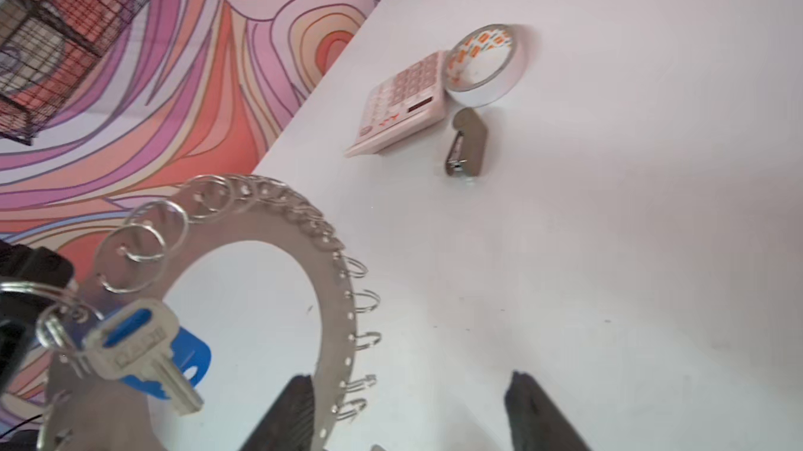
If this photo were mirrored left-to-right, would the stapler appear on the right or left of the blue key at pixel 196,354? Left.
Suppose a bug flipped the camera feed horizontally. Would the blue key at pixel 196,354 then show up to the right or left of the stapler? Right.
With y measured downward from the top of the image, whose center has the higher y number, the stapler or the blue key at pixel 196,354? The blue key.
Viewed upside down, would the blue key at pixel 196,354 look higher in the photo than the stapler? Yes.
